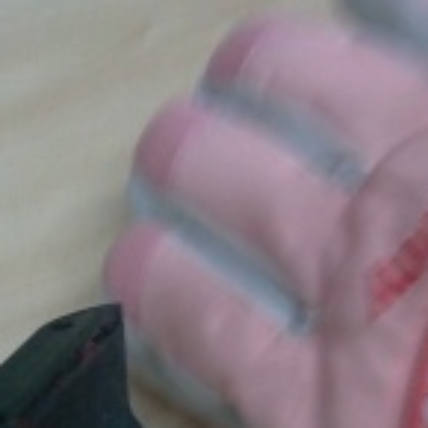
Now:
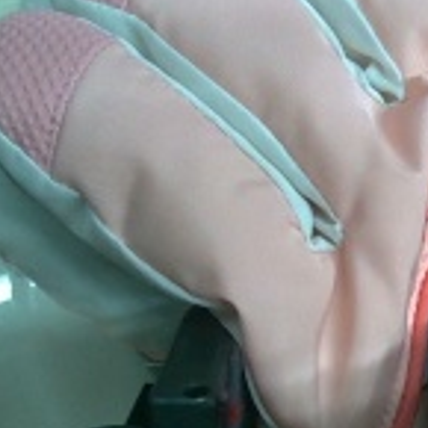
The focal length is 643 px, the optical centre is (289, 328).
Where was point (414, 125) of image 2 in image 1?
moved
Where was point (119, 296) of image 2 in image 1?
moved
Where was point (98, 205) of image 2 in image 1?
moved
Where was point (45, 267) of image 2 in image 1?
moved
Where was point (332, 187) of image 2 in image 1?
moved
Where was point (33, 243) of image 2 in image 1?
moved
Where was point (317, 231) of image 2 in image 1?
moved
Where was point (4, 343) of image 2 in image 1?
out of view
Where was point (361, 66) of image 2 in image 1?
moved
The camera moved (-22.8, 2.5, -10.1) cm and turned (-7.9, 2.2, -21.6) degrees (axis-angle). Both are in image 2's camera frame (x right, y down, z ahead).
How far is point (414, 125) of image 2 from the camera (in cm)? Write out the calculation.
Match in image 1: it moved, so can't triangulate
Estimated depth ≈ 8.5 cm
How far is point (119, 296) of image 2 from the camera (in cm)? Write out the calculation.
Match in image 1: it moved, so can't triangulate
Estimated depth ≈ 8.4 cm
